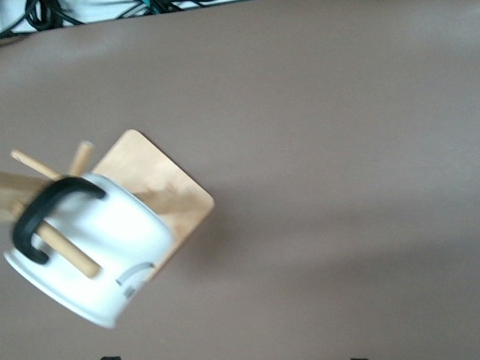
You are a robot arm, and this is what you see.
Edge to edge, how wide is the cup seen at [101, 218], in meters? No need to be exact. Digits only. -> 0.10
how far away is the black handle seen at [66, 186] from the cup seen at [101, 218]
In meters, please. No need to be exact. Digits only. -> 0.03
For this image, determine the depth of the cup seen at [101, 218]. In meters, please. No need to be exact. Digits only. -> 0.26
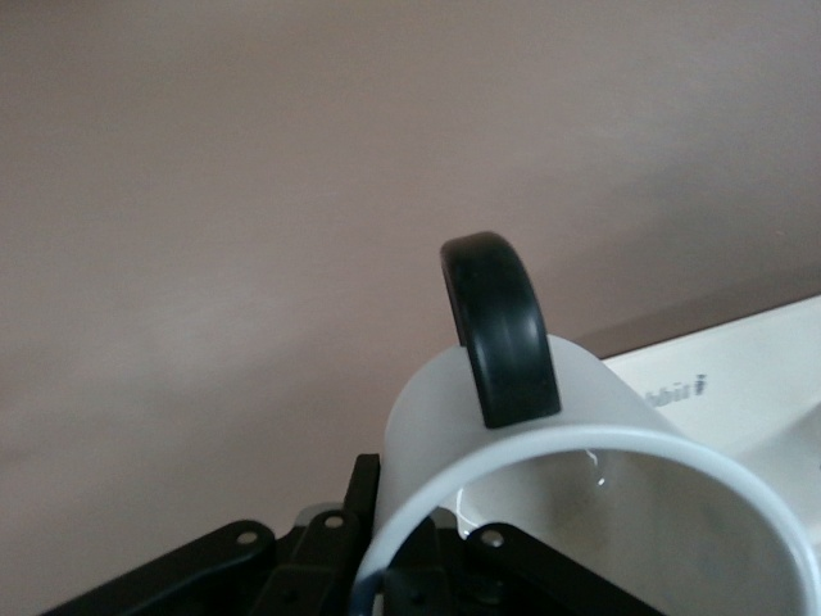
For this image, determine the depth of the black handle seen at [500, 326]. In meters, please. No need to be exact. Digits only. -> 0.10
